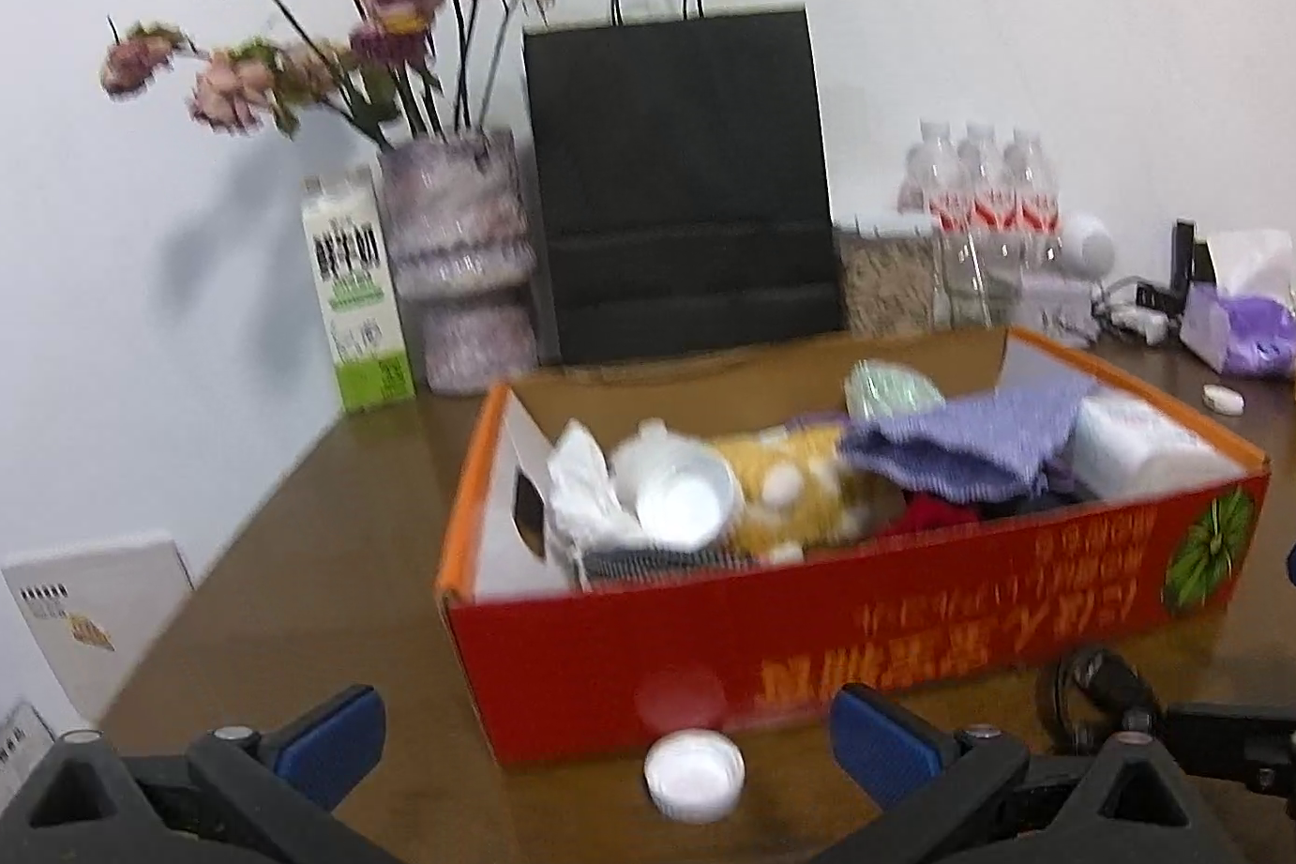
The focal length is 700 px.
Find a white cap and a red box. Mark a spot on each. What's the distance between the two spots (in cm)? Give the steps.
White cap: at (695, 772), depth: about 20.1 cm
Red box: at (569, 674), depth: about 20.1 cm
Difference across the image: about 4.9 cm
Depth difference = 20.1 - 20.1 = 0.0 cm
Straight-line distance = sqrt(difference across the image^2 + depth difference^2) = sqrt(4.9^2 + 0.0^2) = 4.9 cm
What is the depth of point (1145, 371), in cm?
50.7
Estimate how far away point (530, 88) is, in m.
0.521
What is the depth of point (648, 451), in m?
0.322
